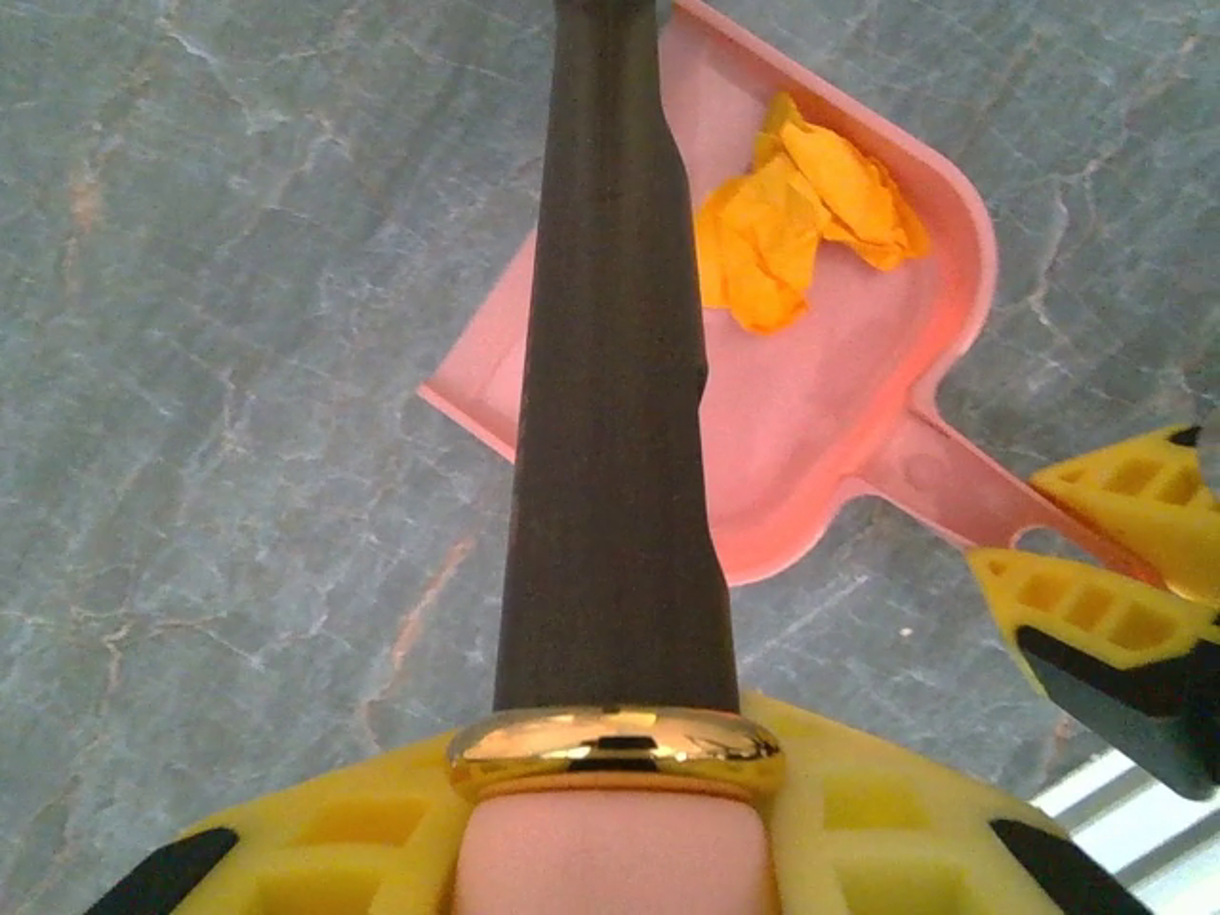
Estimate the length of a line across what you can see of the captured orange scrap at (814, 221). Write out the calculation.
Physical size ~ 5.6 cm
Edges: (740, 323), (863, 156)
Size in the image = sqrt((863 - 740)**2 + (323 - 156)**2) = 207 px
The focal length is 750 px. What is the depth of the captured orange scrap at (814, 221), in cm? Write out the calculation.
Depth = focal length * physical size / size in the image = 750 * 5.6 / 207 = 20.3 cm
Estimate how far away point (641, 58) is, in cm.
11.8
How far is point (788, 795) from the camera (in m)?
0.065
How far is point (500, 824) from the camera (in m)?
0.060
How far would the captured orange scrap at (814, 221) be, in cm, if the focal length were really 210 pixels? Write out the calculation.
Depth = focal length * physical size / size in the image = 210 * 5.6 / 207 = 5.7 cm
